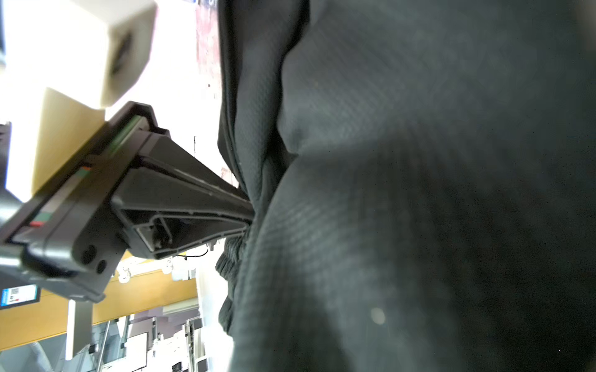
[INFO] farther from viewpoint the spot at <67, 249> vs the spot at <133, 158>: The spot at <133, 158>.
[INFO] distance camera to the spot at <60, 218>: 3.3 inches.
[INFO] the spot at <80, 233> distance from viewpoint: 3.3 inches.
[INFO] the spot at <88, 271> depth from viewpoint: 3.6 inches.
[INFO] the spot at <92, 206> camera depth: 3.5 inches.
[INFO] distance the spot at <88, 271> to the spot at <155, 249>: 1.5 inches.
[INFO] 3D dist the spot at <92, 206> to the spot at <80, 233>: 0.5 inches.
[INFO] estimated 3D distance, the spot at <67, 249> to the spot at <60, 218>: 0.6 inches.
